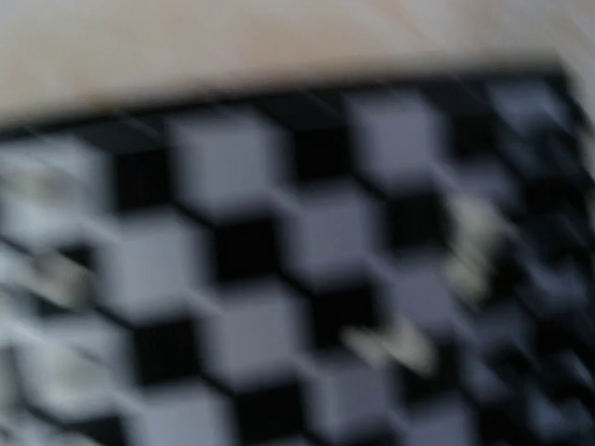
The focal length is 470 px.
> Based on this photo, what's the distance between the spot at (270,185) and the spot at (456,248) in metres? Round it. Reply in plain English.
About 0.07 metres.
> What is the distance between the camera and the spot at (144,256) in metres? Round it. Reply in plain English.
About 0.16 metres.
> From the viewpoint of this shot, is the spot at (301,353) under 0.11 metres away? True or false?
false
